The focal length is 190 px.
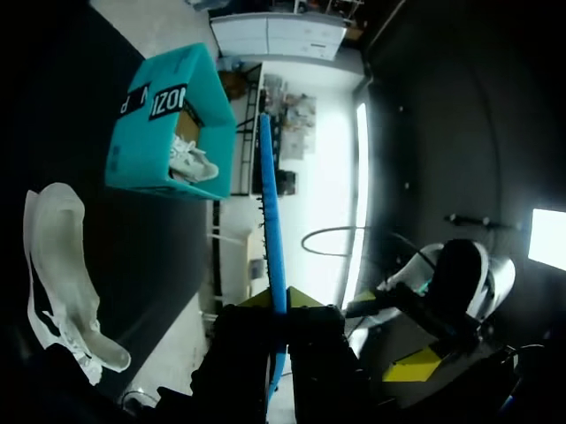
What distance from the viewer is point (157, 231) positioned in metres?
0.416

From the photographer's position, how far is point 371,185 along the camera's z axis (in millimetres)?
2721

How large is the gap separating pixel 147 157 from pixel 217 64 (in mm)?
3083

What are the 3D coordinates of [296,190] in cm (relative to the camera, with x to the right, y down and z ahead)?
(19.5, -41.7, 285.7)

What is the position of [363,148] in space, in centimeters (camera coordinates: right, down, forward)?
(127.6, -111.0, 268.8)

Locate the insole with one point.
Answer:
[271, 220]

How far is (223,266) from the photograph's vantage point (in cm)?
316.7

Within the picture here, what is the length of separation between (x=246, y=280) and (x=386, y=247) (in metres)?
2.420

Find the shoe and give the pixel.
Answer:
[58, 265]

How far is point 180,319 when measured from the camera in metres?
1.756

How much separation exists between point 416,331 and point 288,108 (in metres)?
4.330

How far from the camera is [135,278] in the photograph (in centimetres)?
30.7

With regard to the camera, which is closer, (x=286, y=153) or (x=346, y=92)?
(x=286, y=153)

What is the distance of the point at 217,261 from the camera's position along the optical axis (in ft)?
10.293

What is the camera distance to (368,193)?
263.0 centimetres

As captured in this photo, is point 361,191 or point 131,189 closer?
point 131,189

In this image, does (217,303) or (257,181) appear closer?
(257,181)

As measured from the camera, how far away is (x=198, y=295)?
2.363 metres

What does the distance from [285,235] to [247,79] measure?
9.659ft
